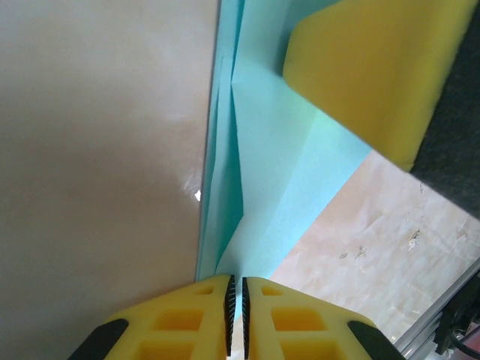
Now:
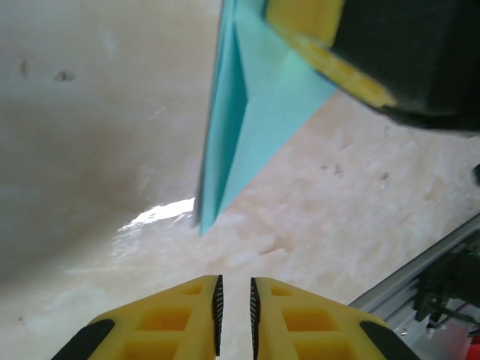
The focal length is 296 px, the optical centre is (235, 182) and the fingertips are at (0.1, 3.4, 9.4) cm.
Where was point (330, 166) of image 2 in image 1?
[350, 252]
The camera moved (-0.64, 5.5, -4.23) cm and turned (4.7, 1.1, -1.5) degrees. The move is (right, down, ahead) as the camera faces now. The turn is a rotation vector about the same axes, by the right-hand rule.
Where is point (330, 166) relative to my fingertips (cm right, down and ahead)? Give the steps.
Match in image 1: (350, 252)
Lens distortion: small
Without the rotation = (350, 252) rotated by (-4.7, -1.1, 1.5) degrees = (344, 281)
Parallax in y = 281 - 166 = 115 px
Pixels from centre = 281 - 182 = 99 px
Depth = (focal length · move down - pixels from centre · move ahead) / parallax = (296 · 5.5 - 99 · (-4.23)) / 115 = (1628 - (-418.77)) / 115 = 2046.77 / 115 = 17.8 cm
Right of the camera = (x - centre x) · depth / focal length = (330 - 235) · 17.8 / 296 = 5.7 cm
Down from the camera = (y - centre y) · depth / focal length = (166 - 182) · 17.8 / 296 = -1.0 cm
From the fingertips = (right, down, depth) - fingertips = (5.7, -1.0, 17.8) - (0.1, 3.4, 9.4) = (5.6, -4.4, 8.4) cm
Is that point where the fingertips would close? no
